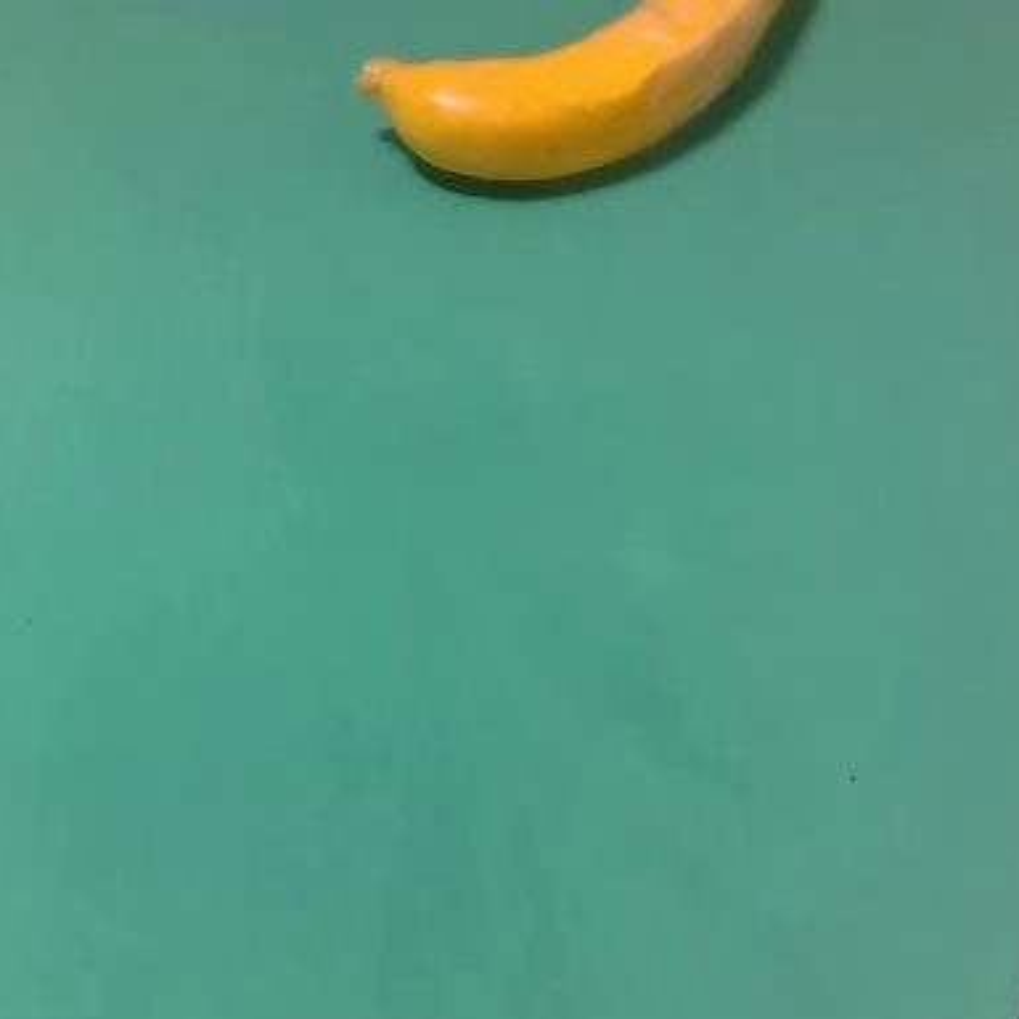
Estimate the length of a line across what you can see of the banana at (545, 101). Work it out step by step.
Real span: about 11.4 cm
Edges: (398, 134), (750, 56)
Span in pixels = sqrt((750 - 398)^2 + (134 - 56)^2) = 361 px
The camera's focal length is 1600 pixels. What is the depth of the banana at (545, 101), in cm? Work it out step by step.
Distance from the camera = focal length * real span / span in pixels = 1600 * 11.4 / 361 = 50.5 cm
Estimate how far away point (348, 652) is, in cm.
41.6
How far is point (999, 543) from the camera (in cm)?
42.8
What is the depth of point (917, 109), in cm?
51.7
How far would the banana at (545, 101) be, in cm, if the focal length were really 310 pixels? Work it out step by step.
Distance from the camera = focal length * real span / span in pixels = 310 * 11.4 / 361 = 9.8 cm
